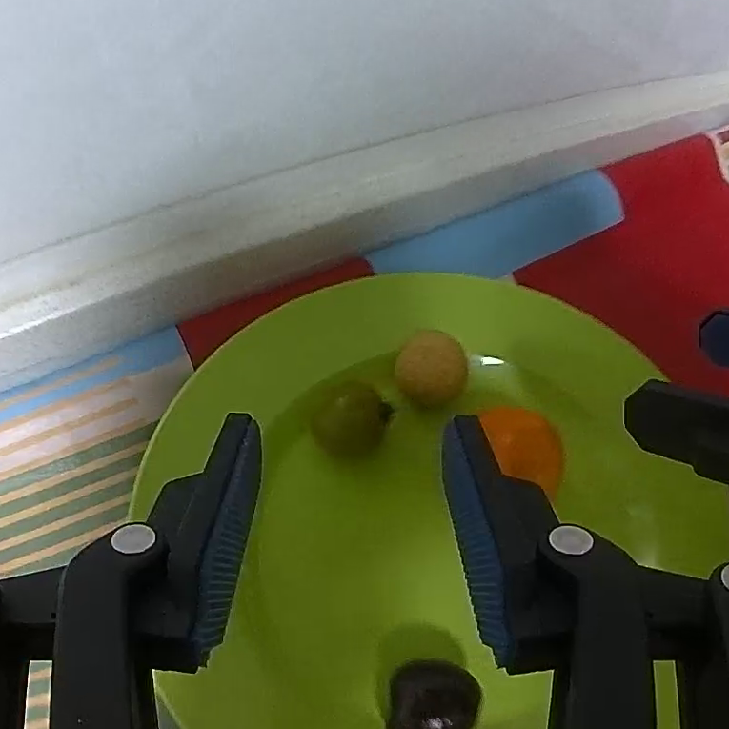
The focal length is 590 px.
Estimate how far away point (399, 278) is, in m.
0.244
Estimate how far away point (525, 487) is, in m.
0.093
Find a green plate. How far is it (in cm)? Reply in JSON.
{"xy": [350, 587], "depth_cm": 17.5}
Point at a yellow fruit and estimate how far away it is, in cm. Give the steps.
Pixel: (430, 364)
Edge pixels: (405, 395), (459, 342)
Apparent span = √((459 - 405)² + (395 - 342)²) = 76 px
Real span ≈ 2.8 cm
Distance = focal length · real span / apparent span = 590 · 2.8 / 76 = 21.7 cm
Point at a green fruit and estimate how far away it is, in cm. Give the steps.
Pixel: (350, 419)
Edge pixels: (331, 454), (371, 386)
Apparent span = √((371 - 331)² + (454 - 386)²) = 79 px
Real span ≈ 2.7 cm
Distance = focal length · real span / apparent span = 590 · 2.7 / 79 = 20.2 cm
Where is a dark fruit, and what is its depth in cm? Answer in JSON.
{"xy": [435, 699], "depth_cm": 13.2}
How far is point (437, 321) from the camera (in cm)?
23.6
